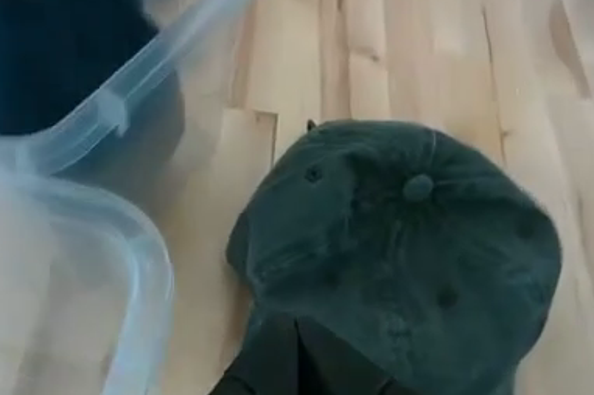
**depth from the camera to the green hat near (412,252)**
11.5 inches

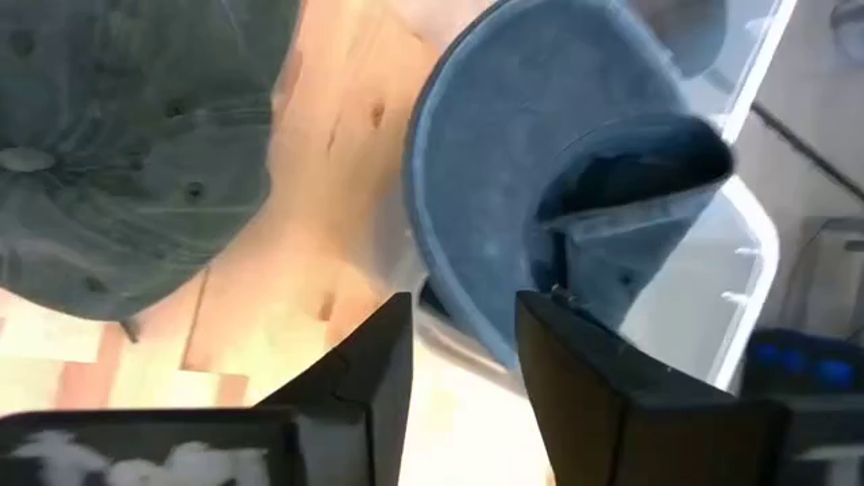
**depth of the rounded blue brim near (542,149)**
7.5 inches

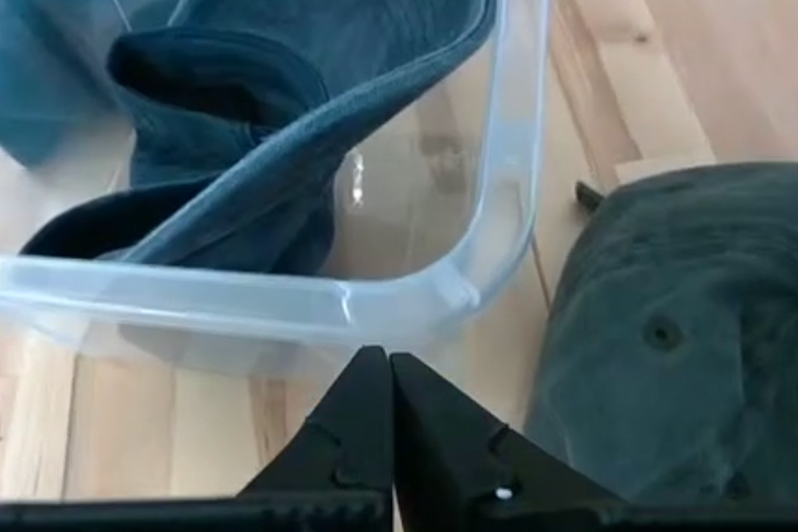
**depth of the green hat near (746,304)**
6.7 inches

